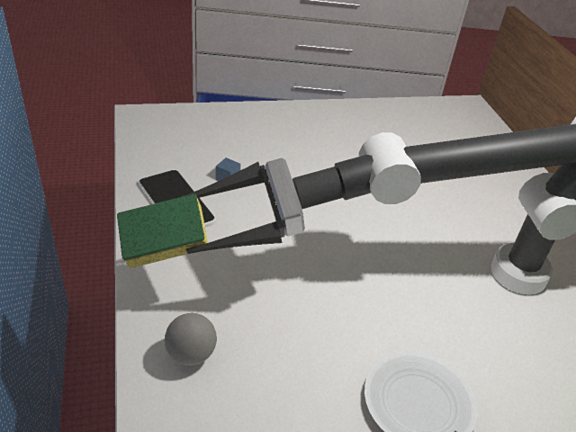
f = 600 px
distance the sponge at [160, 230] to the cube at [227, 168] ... 30 centimetres.
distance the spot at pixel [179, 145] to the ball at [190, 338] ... 51 centimetres.
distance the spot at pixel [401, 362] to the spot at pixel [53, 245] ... 97 centimetres.
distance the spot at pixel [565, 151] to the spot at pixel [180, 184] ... 62 centimetres.
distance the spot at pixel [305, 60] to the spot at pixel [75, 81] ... 113 centimetres.
